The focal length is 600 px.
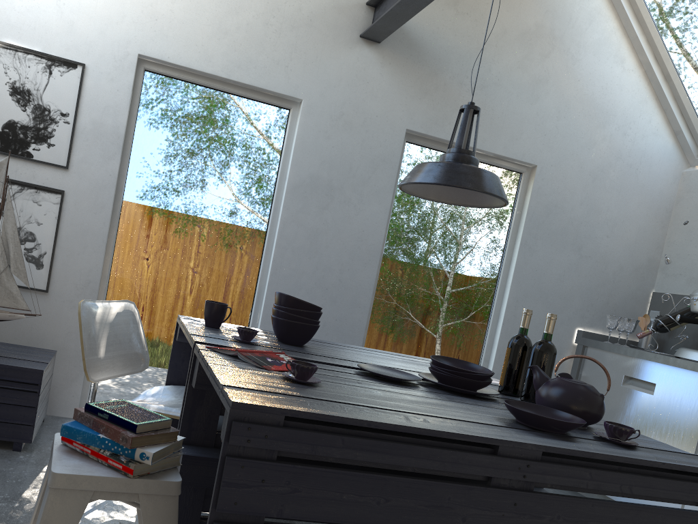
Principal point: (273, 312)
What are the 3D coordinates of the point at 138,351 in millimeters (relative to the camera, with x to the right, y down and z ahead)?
(-635, 180, 2762)

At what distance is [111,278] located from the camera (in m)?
3.55

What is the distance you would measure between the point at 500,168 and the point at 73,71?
2.76 metres

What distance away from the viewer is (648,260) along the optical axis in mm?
4311

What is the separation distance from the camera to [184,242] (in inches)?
143

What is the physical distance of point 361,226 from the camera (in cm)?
378

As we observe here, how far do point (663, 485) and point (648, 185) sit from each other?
338 centimetres

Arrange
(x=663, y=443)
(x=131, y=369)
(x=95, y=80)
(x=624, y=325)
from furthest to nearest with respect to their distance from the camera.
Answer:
(x=624, y=325)
(x=95, y=80)
(x=131, y=369)
(x=663, y=443)

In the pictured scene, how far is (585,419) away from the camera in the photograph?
1.88 metres

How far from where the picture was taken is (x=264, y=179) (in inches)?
145

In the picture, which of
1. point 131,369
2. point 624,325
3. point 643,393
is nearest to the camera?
point 131,369

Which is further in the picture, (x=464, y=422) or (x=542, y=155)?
(x=542, y=155)

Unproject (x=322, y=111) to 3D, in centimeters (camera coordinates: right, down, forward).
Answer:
(30, -123, 363)

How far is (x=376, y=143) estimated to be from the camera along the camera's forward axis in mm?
3735

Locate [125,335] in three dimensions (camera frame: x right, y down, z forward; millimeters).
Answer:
(-679, 101, 2691)

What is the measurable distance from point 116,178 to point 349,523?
260cm

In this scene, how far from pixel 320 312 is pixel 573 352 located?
2.60 metres

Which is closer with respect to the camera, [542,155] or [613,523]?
[613,523]

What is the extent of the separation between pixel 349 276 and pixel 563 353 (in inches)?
67.3

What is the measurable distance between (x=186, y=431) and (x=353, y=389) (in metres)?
0.64

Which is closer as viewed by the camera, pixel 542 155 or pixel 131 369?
pixel 131 369

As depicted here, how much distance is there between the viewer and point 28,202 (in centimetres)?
330

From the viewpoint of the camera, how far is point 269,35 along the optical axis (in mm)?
3506
